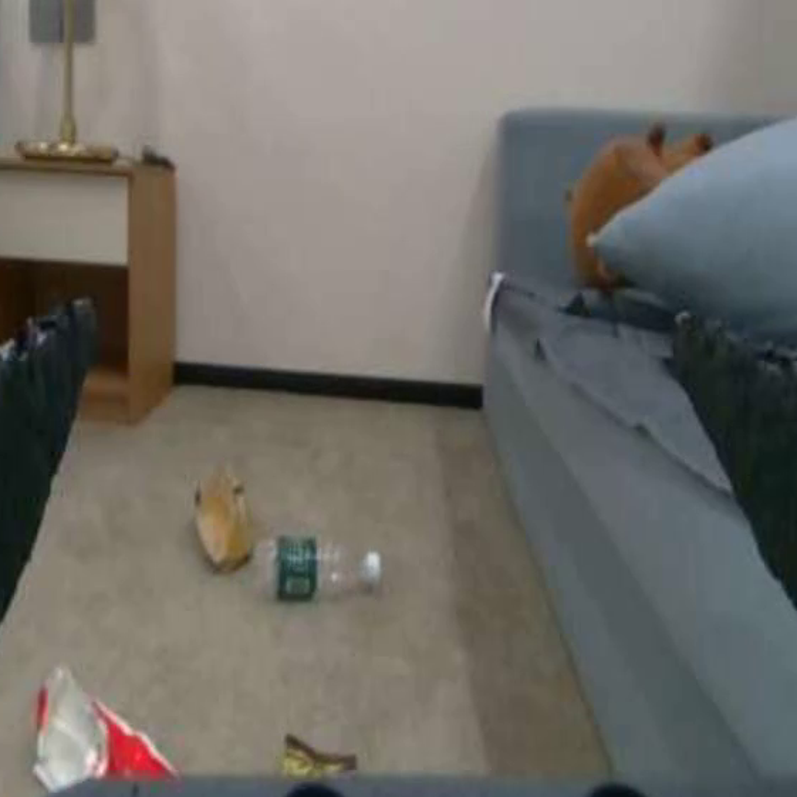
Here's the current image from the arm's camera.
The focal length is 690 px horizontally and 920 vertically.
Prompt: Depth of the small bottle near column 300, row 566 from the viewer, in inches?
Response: 38.0 in

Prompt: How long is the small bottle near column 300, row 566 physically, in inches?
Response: 7.4 in

